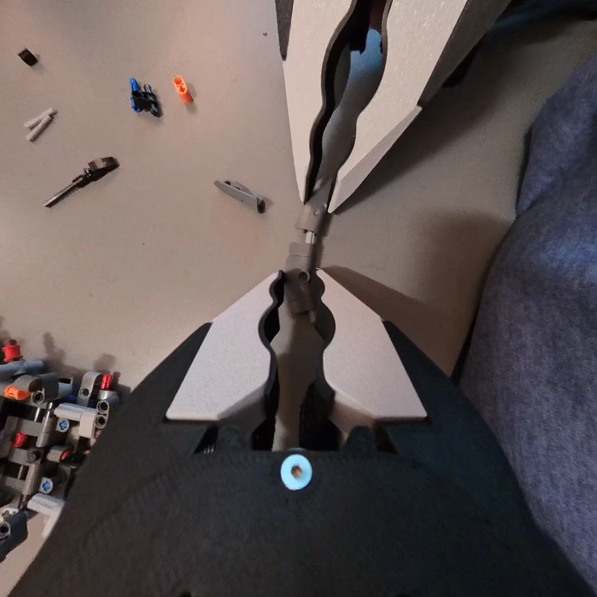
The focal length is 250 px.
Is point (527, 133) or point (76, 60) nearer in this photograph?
point (527, 133)

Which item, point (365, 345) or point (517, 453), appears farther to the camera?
point (517, 453)

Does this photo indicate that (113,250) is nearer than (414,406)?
No

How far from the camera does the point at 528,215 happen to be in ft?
0.458

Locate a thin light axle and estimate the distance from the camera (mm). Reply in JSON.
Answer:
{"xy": [309, 237], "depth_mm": 154}

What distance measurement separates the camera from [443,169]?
16.2cm

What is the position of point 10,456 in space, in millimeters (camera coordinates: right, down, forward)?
(-168, 92, 146)

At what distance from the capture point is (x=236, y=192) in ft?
0.525

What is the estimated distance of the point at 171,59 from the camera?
190mm

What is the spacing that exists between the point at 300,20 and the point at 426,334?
0.533 ft

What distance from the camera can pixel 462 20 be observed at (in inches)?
3.45

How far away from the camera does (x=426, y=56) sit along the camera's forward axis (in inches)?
3.78

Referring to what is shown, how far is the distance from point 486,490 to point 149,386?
8.3 centimetres

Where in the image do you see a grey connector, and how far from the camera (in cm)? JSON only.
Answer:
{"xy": [298, 258], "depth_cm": 15.0}

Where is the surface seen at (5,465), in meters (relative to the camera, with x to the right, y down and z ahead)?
(-0.172, 0.098, 0.147)

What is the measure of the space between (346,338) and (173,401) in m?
0.056

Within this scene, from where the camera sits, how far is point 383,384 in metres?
0.071

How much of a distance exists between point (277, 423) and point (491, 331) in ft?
0.418

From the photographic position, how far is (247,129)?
0.581 ft

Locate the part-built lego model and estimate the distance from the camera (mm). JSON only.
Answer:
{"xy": [41, 429], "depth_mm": 138}
